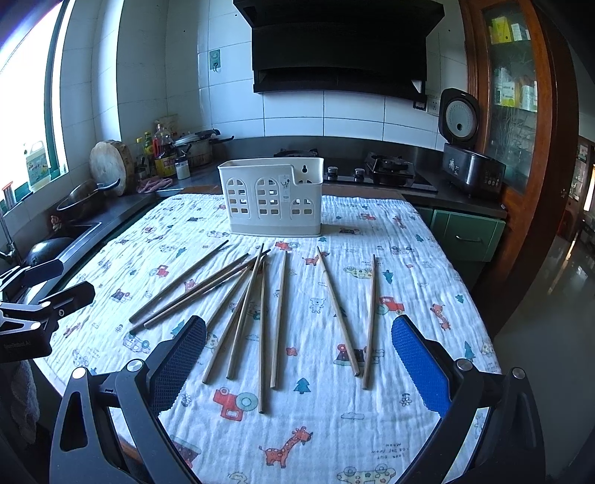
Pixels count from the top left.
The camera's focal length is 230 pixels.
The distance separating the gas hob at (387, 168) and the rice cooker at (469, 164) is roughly three hundred seventy-seven millimetres.
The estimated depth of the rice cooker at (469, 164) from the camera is six hundred ninety-eight millimetres.
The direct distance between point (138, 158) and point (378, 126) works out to one thousand two hundred fifty-nine millimetres.
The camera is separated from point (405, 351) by eighty-eight millimetres.
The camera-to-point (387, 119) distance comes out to one thousand seven millimetres.
